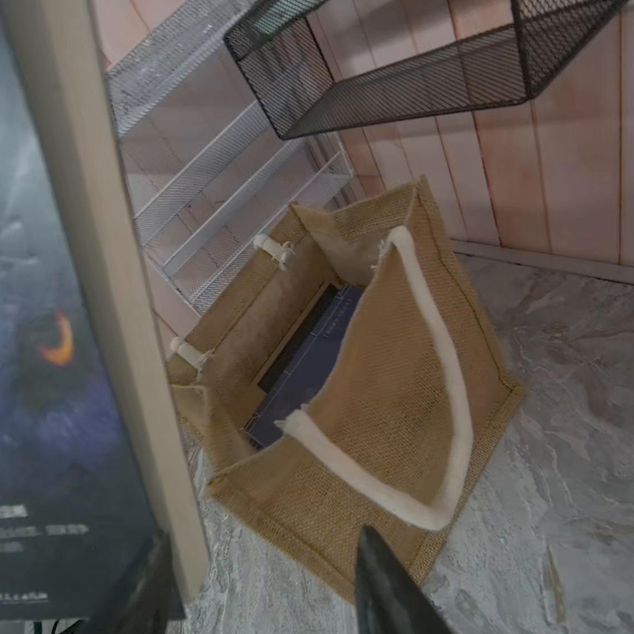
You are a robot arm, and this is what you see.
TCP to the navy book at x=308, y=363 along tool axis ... 253 mm
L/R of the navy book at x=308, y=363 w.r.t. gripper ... Right
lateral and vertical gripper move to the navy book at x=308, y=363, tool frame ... 38 mm right, then 98 mm down
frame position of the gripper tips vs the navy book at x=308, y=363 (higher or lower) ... Lower
